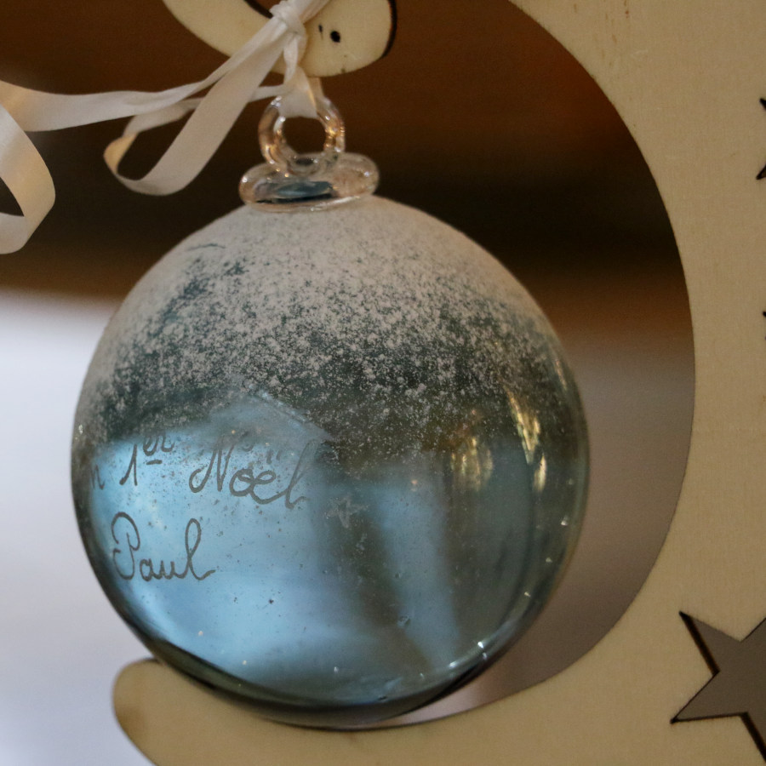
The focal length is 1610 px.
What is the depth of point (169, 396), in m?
0.247
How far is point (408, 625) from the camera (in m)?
0.244
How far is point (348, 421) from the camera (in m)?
0.239
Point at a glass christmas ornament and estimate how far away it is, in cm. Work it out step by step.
Location: (328, 452)
Edges: (277, 107), (353, 724)
Apparent size = √((353 - 277)² + (724 - 107)²) = 622 px
Real size ≈ 9.5 cm
Depth = focal length × real size / apparent size = 1610 × 9.5 / 622 = 24.6 cm
